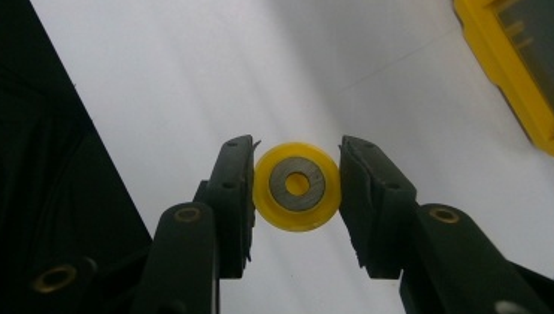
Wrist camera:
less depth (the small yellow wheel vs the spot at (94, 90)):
The small yellow wheel
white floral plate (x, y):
Not in this picture
